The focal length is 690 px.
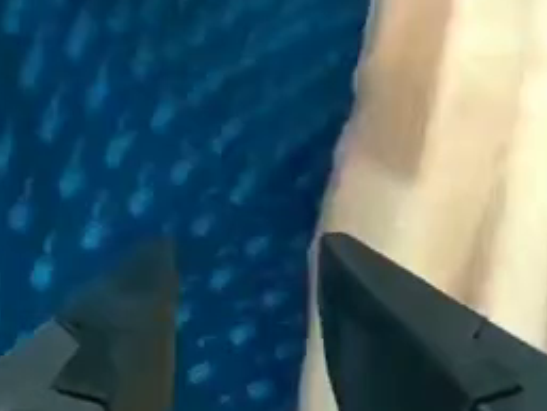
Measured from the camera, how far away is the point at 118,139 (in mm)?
258

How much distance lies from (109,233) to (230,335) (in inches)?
2.40

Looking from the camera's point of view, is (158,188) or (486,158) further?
(486,158)

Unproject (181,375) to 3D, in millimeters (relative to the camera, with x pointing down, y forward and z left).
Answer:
(62, 255, 34)

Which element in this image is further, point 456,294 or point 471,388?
point 456,294

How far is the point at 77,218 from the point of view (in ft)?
0.805

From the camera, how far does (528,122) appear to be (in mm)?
372

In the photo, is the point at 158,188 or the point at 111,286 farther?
the point at 158,188

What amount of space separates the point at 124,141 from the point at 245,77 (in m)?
0.064

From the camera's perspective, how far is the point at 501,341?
2.96 inches

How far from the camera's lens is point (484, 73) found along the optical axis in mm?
363

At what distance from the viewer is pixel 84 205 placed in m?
0.247

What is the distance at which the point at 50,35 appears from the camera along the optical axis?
9.72 inches

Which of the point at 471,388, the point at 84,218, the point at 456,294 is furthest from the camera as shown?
the point at 456,294

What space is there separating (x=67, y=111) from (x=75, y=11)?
1.59 inches

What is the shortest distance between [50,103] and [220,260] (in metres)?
0.089

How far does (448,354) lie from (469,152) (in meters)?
0.290

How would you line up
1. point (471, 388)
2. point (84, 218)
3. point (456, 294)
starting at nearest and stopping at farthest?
point (471, 388) → point (84, 218) → point (456, 294)

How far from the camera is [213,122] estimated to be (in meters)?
0.281

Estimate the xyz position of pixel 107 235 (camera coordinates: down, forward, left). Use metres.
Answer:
(0.011, 0.250, 0.061)

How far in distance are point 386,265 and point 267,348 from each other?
18.9 cm

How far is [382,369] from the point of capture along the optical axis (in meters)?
0.083

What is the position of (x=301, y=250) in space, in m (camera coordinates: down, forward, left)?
(0.018, 0.291, -0.010)
